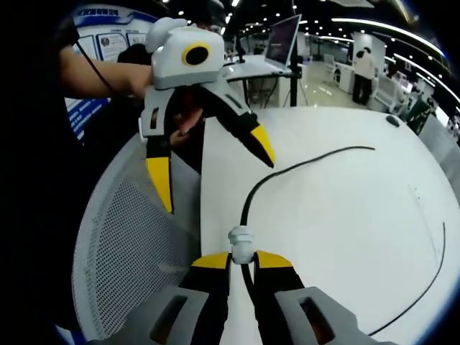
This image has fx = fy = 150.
4 centimeters: is the gland near (x=241, y=244) wider than that? True or false?
Answer:
false
From the camera, how far is the gland near (x=241, y=244)?
Answer:
approx. 11.6 centimeters
